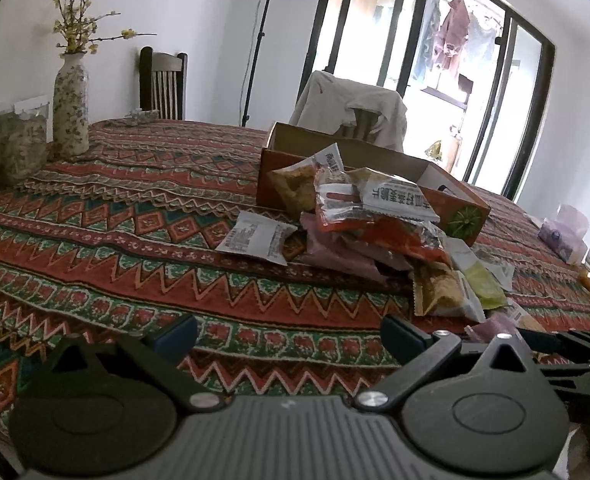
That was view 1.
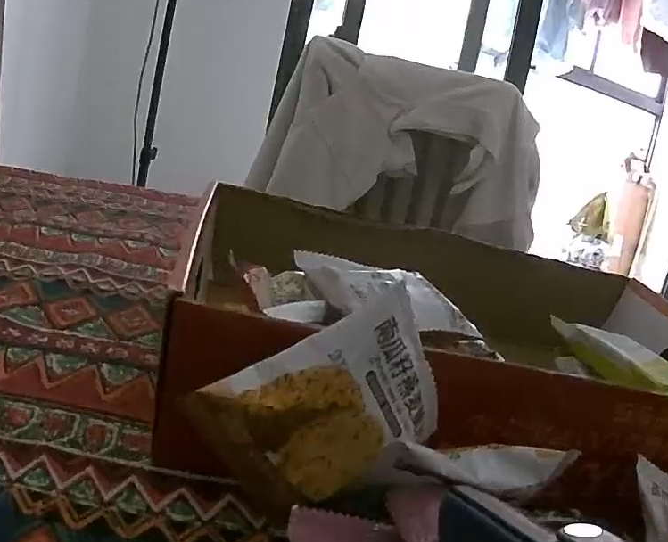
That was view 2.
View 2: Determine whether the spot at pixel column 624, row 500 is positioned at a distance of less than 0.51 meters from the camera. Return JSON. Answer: {"value": true}
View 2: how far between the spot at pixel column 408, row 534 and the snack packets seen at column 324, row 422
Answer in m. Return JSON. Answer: {"value_m": 0.05}
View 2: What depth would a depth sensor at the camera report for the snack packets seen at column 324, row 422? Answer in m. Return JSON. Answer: {"value_m": 0.21}
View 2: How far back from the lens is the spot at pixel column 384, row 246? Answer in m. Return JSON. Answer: {"value_m": 0.46}
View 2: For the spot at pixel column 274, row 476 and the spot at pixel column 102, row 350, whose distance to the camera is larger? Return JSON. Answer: {"value": "spot at pixel column 102, row 350"}
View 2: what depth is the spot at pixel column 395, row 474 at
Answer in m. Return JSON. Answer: {"value_m": 0.21}
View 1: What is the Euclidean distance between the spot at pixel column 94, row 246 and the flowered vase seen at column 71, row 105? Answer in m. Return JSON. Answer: {"value_m": 0.33}
